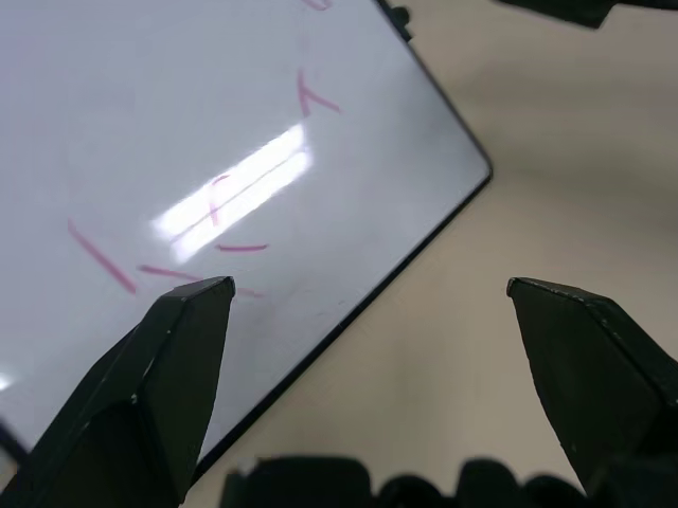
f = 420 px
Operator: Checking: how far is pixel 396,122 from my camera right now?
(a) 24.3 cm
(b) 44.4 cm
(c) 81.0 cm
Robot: (a)
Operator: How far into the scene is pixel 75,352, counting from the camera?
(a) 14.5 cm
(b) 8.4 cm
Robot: (a)
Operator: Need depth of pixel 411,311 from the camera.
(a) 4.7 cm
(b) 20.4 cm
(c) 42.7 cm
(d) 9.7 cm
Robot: (b)
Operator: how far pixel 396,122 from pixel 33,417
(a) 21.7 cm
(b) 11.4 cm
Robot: (a)
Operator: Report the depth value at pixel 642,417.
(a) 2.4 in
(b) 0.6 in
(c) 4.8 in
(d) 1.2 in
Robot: (a)
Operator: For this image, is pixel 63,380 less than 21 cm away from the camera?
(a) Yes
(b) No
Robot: (a)
